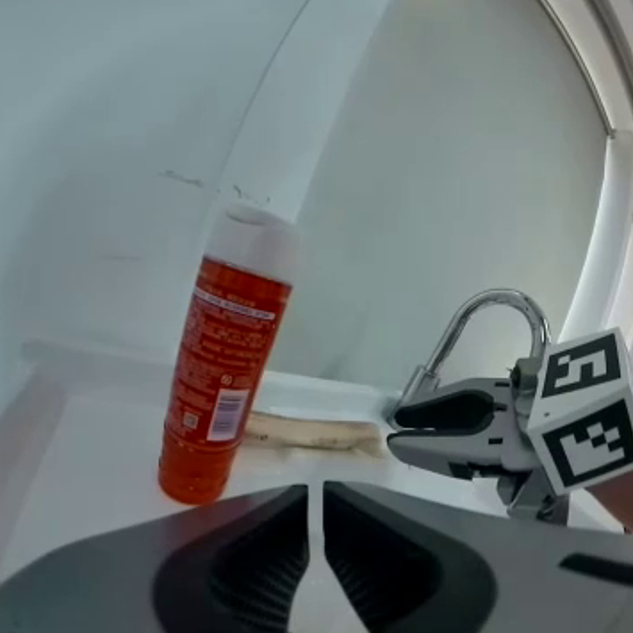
<question>Judging by the image, how wide do you think the orange spray bottle is (inches)?</question>
<answer>Approximately 2 in.</answer>
<question>Nearer to camera: the chrome faucet, or the orange spray bottle?</question>
<answer>The orange spray bottle.</answer>
